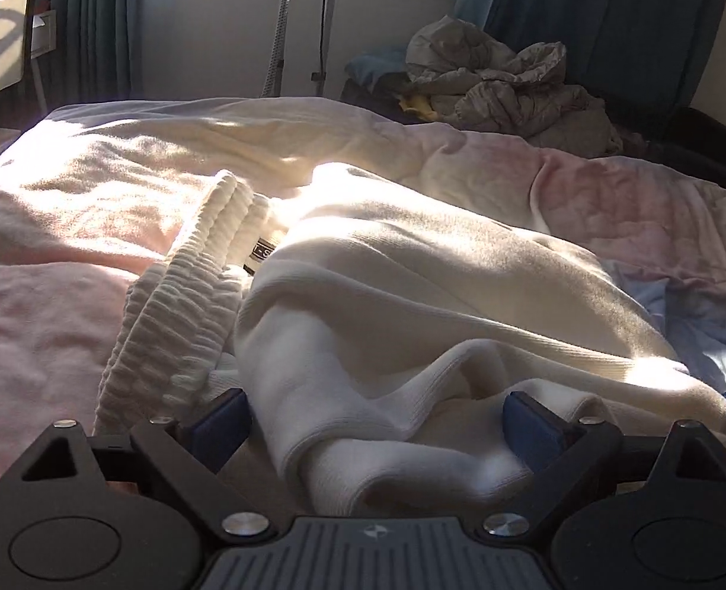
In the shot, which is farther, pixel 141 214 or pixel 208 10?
pixel 208 10

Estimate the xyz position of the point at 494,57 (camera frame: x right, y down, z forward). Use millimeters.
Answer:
(423, -772, 1252)

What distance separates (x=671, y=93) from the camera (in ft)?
5.084

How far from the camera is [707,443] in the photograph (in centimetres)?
7.2

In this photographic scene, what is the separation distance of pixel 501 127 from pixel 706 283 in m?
0.809

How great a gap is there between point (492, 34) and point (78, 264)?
1.568 m

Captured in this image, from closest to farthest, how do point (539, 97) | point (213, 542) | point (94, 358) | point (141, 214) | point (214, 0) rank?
point (213, 542) → point (94, 358) → point (141, 214) → point (539, 97) → point (214, 0)

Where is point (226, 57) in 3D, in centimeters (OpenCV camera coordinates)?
(-51.8, -88.4, 143.7)

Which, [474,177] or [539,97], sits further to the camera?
[539,97]

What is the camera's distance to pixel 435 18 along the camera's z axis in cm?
140.7

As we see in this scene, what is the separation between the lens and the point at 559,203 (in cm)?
53.2

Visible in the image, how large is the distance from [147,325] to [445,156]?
435 millimetres

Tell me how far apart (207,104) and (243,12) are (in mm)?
1182

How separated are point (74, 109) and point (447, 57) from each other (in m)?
1.086

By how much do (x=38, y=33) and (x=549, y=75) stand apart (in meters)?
1.693

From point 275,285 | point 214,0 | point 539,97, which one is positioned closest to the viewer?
point 275,285

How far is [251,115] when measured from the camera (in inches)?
19.00

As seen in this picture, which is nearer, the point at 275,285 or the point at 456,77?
the point at 275,285

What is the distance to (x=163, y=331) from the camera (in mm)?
177

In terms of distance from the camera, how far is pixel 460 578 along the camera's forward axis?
0.050 metres

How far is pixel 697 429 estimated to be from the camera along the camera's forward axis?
7.8 centimetres

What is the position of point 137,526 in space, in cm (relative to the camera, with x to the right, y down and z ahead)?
(-3.5, 3.6, 5.6)

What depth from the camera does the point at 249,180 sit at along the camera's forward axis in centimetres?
40.6
